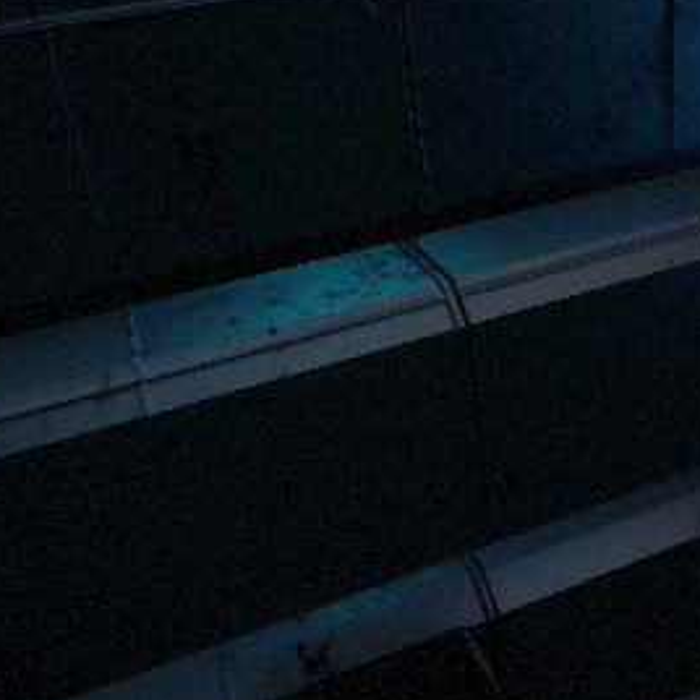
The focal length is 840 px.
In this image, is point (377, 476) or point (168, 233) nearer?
point (168, 233)

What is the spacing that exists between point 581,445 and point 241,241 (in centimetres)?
107

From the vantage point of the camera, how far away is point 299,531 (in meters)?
2.13

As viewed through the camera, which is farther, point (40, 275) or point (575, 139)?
point (575, 139)

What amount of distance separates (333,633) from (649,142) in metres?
1.61

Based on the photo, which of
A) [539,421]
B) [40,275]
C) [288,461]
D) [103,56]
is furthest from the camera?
[539,421]

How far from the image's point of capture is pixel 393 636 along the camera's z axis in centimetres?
242

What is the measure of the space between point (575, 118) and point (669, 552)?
4.52 feet

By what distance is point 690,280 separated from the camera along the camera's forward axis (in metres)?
2.16

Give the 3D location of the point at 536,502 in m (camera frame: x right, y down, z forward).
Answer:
(0.52, 0.42, 2.32)

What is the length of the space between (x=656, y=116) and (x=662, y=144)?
0.09m

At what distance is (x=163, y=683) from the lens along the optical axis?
7.74 ft

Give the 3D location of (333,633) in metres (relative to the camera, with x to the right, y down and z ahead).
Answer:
(-0.04, 0.78, 2.41)

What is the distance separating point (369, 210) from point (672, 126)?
89cm

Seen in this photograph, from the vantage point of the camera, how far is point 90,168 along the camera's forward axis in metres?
1.83

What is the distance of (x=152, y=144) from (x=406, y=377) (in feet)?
2.59

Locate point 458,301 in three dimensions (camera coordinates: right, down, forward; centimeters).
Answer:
(27, -12, 204)

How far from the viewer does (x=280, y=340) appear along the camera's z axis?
77.3 inches

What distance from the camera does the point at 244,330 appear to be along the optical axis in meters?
1.98

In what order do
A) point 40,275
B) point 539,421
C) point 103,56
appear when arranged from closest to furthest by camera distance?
point 103,56, point 40,275, point 539,421

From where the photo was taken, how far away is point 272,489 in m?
2.05

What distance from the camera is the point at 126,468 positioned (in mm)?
1921

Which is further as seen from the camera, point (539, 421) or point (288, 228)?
point (539, 421)
